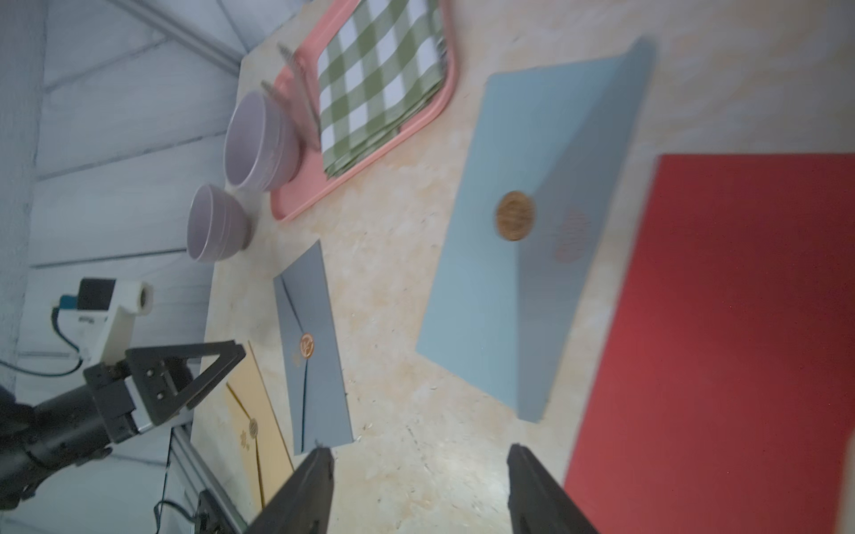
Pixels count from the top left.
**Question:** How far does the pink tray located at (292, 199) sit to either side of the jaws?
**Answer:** The sideways correction needed to align the end effector with the pink tray is 7.0 inches left.

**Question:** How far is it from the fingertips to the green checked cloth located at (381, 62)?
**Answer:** From the fingertips, the distance to the green checked cloth comes to 13.0 inches.

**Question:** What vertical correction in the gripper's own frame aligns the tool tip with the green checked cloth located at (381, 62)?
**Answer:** The gripper's vertical error to the green checked cloth located at (381, 62), expressed in its own frame, is 5.5 inches up.

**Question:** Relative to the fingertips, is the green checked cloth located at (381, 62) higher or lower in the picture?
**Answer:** In the picture, the green checked cloth located at (381, 62) appears higher than the fingertips.

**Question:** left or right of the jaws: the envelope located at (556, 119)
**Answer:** To reach the envelope located at (556, 119), the hand has to go right.

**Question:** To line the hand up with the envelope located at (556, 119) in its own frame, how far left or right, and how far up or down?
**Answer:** In the gripper frame, pointing the fingers straight at the envelope located at (556, 119) calls for a shift of 3.6 inches right and 3.5 inches up.

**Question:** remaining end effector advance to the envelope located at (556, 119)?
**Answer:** For the fingertips to be even with the envelope located at (556, 119), the arm must advance 6.6 inches.

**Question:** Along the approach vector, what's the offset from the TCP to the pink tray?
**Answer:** The gripper's remaining advance to be level with the pink tray is 13.6 inches.

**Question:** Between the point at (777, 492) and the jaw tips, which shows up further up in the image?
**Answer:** The jaw tips are further up in the image.

